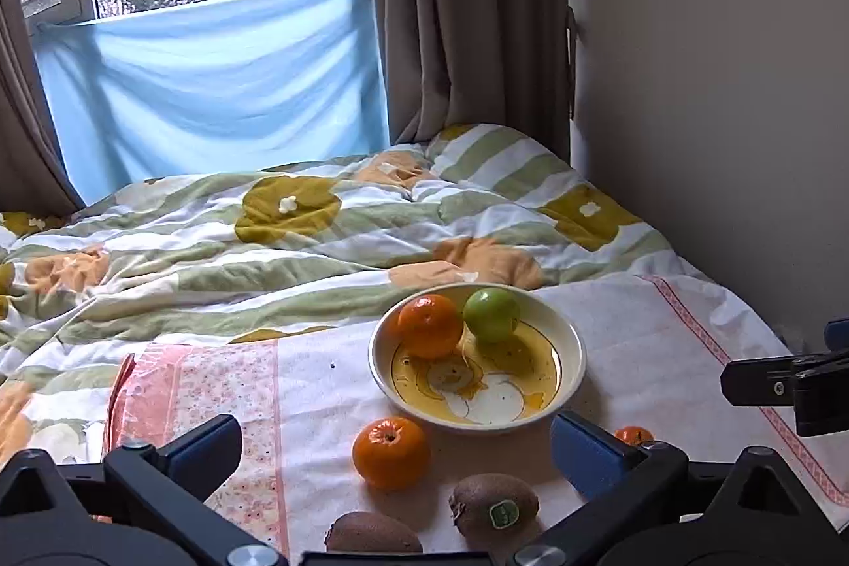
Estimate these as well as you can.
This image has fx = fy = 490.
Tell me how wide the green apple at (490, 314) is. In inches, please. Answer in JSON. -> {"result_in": 2.1}
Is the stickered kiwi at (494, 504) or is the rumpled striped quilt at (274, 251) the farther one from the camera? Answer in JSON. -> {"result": "rumpled striped quilt"}
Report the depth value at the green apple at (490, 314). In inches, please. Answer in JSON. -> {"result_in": 18.2}
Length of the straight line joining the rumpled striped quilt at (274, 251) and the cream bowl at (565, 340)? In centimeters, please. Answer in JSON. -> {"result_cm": 70.8}
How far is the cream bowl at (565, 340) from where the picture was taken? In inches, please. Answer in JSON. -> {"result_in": 17.9}
